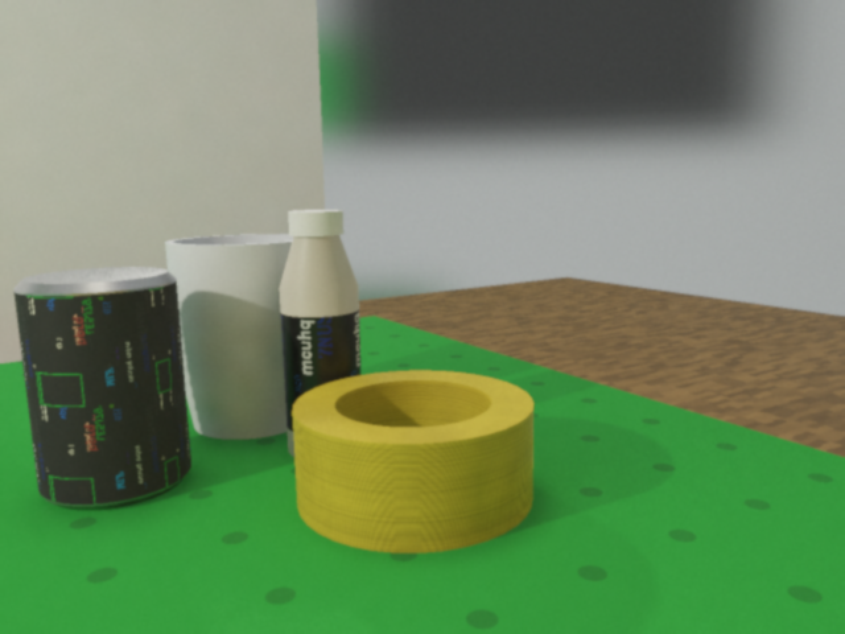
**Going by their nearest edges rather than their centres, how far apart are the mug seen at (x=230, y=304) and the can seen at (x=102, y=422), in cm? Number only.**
2.7

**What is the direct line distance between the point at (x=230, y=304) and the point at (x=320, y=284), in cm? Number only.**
6.5

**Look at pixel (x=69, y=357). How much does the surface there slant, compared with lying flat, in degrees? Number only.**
90

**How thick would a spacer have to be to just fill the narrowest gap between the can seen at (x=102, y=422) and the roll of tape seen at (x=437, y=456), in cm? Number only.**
6.3

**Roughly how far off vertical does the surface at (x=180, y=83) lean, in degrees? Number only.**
0

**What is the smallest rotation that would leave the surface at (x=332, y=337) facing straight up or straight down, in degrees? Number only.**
90

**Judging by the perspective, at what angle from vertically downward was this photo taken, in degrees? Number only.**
79

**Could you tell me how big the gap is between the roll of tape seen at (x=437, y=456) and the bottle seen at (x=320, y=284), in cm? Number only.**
0.6

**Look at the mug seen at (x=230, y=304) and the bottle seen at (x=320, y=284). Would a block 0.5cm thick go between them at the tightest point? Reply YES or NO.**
YES

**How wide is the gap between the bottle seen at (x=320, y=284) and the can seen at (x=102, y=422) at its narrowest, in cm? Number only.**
5.4

